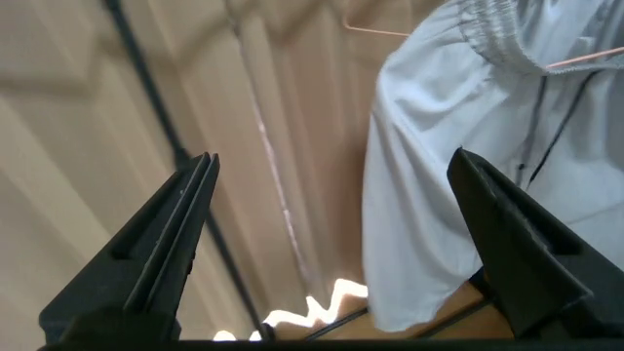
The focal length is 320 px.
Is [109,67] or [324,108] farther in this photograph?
[324,108]

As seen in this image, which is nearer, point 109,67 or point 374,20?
point 109,67

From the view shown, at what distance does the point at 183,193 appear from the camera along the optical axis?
0.357 feet

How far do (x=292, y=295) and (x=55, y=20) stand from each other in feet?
3.073

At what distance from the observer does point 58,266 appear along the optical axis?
2.436 feet

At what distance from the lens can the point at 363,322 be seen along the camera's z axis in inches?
42.64

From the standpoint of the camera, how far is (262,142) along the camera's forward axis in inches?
28.30

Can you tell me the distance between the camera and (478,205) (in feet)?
0.364

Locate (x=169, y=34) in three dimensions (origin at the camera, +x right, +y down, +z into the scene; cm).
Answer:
(-26.2, -25.8, 59.3)

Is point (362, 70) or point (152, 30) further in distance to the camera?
point (362, 70)

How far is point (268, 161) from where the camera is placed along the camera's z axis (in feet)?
2.459

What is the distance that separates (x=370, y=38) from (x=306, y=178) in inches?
14.60

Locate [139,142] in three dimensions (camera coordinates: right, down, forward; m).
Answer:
(-0.336, -0.059, 0.629)

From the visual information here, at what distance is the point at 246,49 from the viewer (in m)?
0.597

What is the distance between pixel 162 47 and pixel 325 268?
0.775 meters

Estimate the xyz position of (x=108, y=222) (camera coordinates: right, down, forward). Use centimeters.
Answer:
(-43.5, 10.9, 68.5)

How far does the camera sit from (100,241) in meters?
0.713

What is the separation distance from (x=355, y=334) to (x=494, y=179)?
3.595 feet

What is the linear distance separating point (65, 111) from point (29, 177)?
0.525ft

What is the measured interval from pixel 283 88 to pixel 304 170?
8.93 inches

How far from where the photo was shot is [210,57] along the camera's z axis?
1.996ft
